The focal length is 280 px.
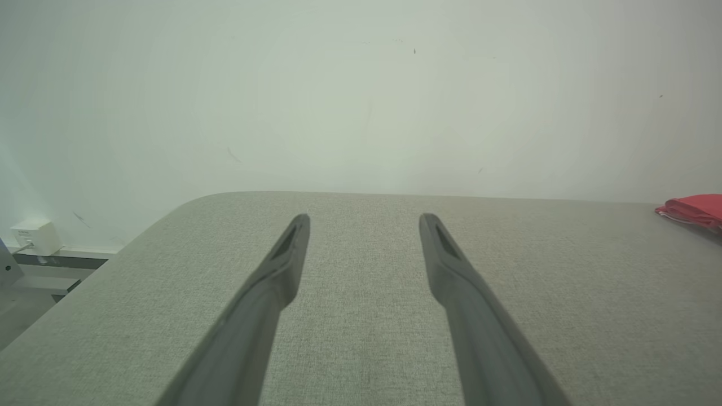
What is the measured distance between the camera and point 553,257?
1.060 ft

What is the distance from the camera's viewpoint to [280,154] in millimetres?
645

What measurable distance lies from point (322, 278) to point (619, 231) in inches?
17.21

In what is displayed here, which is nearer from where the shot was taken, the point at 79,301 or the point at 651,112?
the point at 79,301

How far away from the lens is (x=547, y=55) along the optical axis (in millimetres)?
551

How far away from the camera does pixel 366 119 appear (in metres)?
0.610

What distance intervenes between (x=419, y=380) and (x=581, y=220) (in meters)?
0.391

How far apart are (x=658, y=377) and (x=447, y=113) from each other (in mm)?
539

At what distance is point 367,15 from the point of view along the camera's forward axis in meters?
0.526

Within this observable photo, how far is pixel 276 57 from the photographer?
558 mm

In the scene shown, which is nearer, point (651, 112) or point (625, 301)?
point (625, 301)

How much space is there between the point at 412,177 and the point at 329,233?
0.367m

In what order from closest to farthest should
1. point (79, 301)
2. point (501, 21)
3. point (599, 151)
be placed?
1. point (79, 301)
2. point (501, 21)
3. point (599, 151)

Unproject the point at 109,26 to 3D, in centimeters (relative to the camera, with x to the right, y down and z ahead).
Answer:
(-52.5, -39.2, 53.0)

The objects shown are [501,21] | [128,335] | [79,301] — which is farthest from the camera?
[501,21]

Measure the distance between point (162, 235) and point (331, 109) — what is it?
406 mm

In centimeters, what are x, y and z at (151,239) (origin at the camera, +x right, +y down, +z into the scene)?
(-29.6, 3.4, 37.6)

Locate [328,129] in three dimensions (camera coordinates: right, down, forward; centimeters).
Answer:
(-7.7, -19.3, 62.0)

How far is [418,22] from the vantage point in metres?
0.529

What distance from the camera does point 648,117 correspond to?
59.9 cm

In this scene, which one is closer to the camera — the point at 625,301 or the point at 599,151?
the point at 625,301

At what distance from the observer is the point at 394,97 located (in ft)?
1.935

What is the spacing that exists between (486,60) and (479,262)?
466 mm
